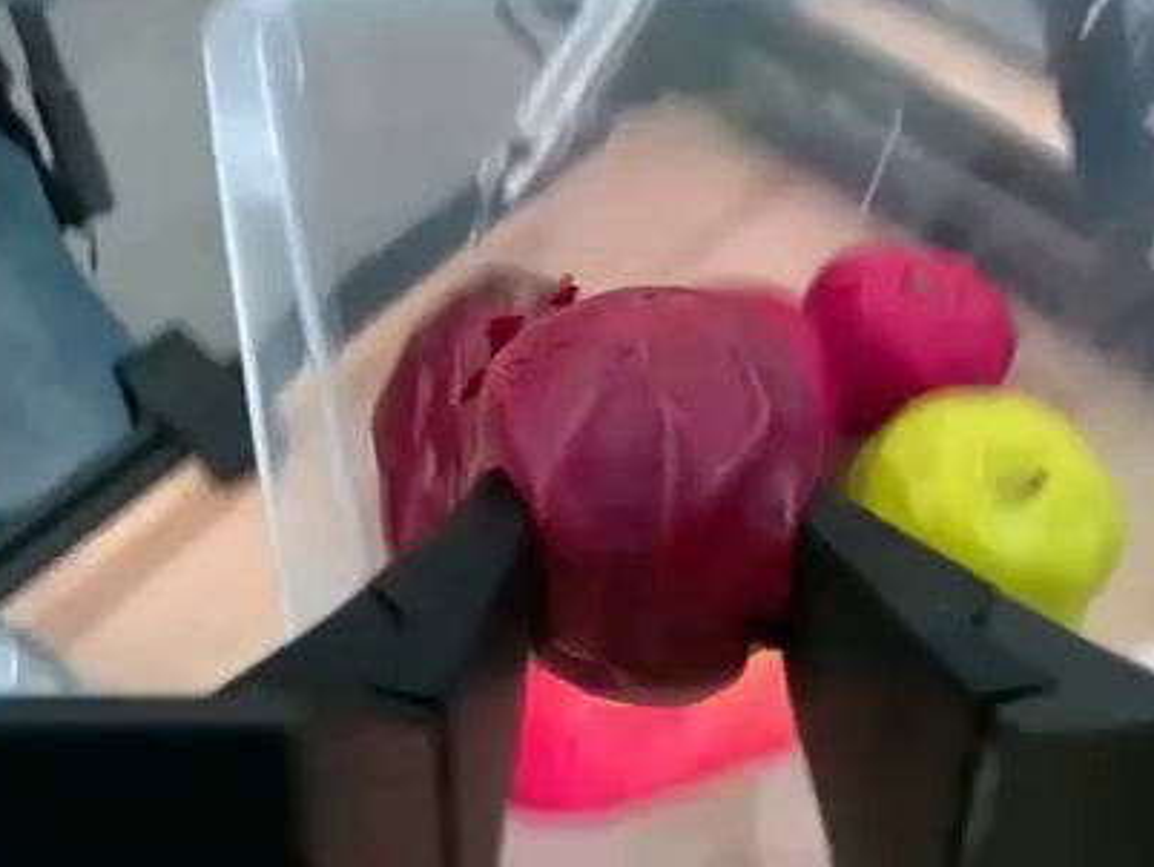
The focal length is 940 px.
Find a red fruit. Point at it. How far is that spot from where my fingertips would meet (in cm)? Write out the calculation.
Where the fingertips would meet: at (650, 514), depth ≈ 10.9 cm
Red fruit: at (658, 434), depth ≈ 9.4 cm
Forward = object depth - fingertip depth = 9.4 - 10.9 = -1.5 cm
Right of the fingertips ≈ -0.1 cm
Down from the fingertips ≈ -1.0 cm
Distance = sqrt(forward^2 + right^2 + down^2) = sqrt((-1.5)^2 + (-0.1)^2 + (-1.0)^2) = 1.8 cm
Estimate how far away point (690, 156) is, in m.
0.412
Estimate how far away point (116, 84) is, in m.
1.480
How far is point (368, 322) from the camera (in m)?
0.332
